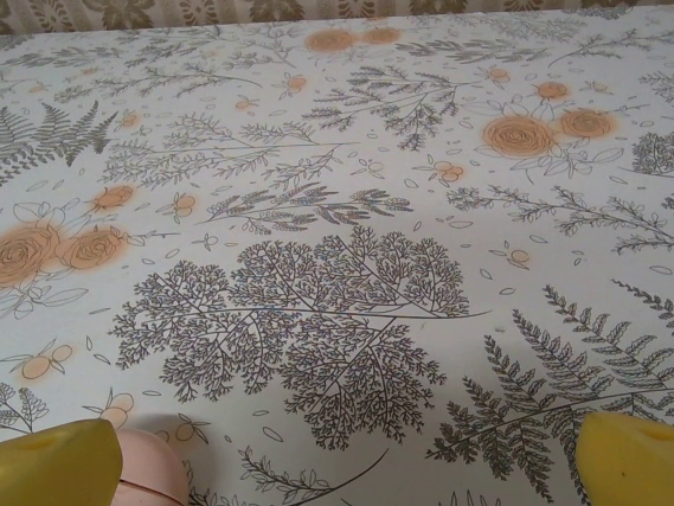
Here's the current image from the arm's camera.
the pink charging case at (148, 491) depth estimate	0.138 m
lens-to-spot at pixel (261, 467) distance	0.160 m
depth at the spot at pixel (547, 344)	0.180 m
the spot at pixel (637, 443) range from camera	0.075 m
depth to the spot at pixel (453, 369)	0.177 m
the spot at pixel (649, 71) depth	0.301 m
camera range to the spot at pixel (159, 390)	0.183 m
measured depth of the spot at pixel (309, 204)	0.247 m
